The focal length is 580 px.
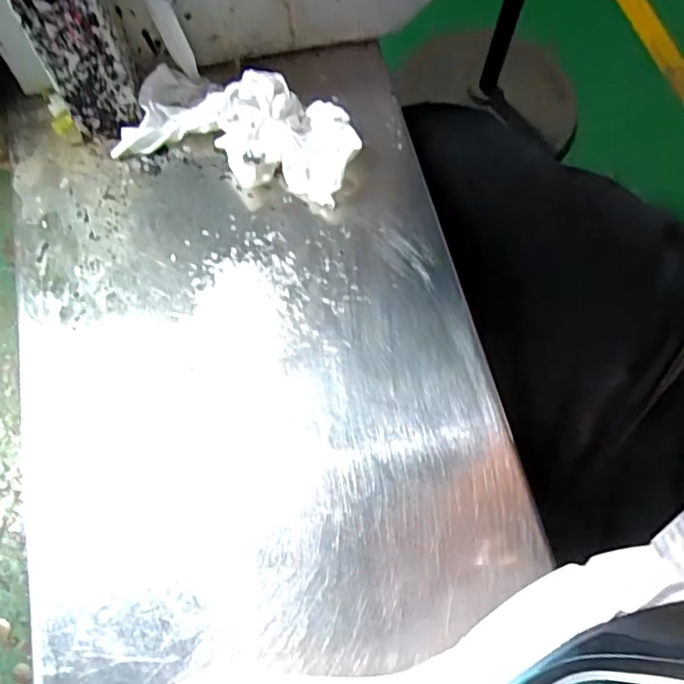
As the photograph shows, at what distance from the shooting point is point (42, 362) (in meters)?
0.31

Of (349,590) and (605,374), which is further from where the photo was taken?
(605,374)

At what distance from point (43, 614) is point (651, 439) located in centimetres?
39.5

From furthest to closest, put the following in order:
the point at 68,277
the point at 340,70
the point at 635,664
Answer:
the point at 340,70, the point at 68,277, the point at 635,664

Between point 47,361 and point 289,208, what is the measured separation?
0.16 metres

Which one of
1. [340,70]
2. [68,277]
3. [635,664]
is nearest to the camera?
[635,664]

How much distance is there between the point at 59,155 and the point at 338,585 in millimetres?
289

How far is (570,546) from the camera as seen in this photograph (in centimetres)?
42.8

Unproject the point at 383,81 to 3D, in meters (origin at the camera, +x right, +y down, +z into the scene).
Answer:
(0.026, -0.160, 0.367)

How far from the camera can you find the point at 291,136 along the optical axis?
1.093 feet

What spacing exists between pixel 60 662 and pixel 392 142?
1.053 ft

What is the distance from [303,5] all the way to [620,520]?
40.8 cm

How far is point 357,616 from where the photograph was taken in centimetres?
24.9

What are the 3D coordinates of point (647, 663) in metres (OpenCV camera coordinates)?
(0.084, 0.089, 0.155)

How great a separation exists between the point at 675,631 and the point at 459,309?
0.19 metres

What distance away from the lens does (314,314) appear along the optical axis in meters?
0.31

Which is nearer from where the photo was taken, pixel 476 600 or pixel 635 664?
pixel 635 664

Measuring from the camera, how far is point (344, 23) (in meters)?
0.36

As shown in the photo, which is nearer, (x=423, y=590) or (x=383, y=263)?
(x=423, y=590)

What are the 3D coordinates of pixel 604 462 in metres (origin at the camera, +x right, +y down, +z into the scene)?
(0.193, 0.089, 0.422)

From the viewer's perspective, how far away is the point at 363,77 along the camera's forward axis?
36.8cm

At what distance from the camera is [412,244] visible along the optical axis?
0.33 metres

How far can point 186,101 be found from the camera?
34.9 cm
